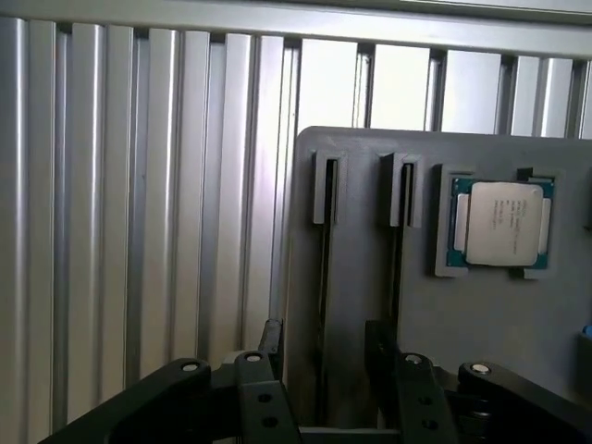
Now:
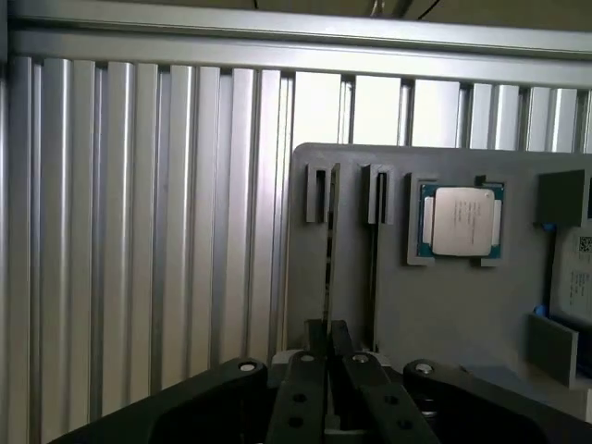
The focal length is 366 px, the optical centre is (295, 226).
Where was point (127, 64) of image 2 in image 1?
[95, 26]
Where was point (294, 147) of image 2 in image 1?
[299, 130]
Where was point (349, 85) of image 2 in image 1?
[365, 56]
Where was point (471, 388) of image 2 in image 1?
on the gripper
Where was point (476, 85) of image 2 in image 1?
[521, 58]
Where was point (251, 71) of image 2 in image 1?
[248, 37]
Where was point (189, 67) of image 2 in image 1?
[172, 32]
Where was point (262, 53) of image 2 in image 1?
[261, 15]
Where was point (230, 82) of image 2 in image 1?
[223, 50]
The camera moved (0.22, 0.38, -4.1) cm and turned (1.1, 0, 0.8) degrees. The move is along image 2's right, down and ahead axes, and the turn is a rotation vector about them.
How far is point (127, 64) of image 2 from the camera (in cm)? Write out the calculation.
Match in image 1: (95, 26)
Lens distortion: small
Corrected for the turn = (95, 26) rotated by (-1.1, 0, -0.8) degrees = (94, 38)
Parallax in x = 94 - 127 = -33 px
Pixels from centre = 94 - 295 = -201 px
Depth = (focal length * move right - pixels from centre * move ahead) / parallax = (366 * 0.22 - (-201) * (-4.1)) / (-33) = (80.52 - 824.1) / (-33) = -743.58 / (-33) = 22.5 cm
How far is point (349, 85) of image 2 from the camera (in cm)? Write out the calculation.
Match in image 1: (365, 56)
Lens distortion: small
Corrected for the turn = (365, 56) rotated by (-1.1, 0, -0.8) degrees = (362, 64)
Parallax in y = 64 - 85 = -21 px
Pixels from centre = 64 - 226 = -162 px
Depth = (focal length * move down - pixels from centre * move ahead) / parallax = (366 * 0.38 - (-162) * (-4.1)) / (-21) = (139.08 - 664.2) / (-21) = -525.12 / (-21) = 25.0 cm
